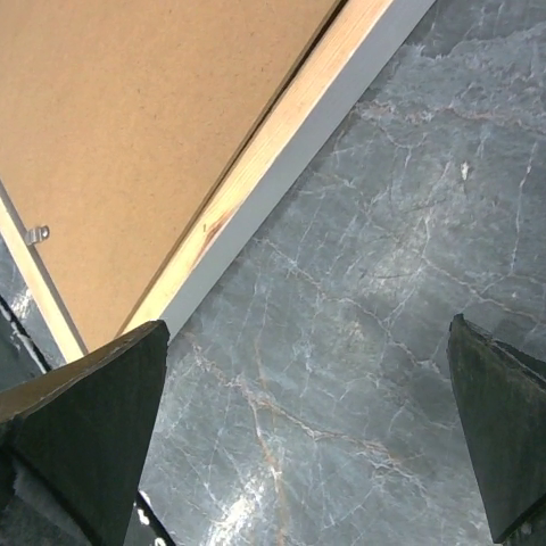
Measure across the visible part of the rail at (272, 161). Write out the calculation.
Actual size ≈ 2.3 cm
Endpoints: (250, 144), (296, 179)
Size in pixels = √((296 - 250)² + (179 - 144)²) = 58 px
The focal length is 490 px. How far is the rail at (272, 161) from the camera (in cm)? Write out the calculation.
Distance = focal length × actual size / size in pixels = 490 × 2.3 / 58 = 19.4 cm
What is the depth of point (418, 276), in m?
0.176
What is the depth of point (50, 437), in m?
0.082
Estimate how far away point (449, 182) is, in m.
0.169
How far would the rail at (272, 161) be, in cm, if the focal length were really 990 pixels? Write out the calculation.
Distance = focal length × actual size / size in pixels = 990 × 2.3 / 58 = 39.3 cm
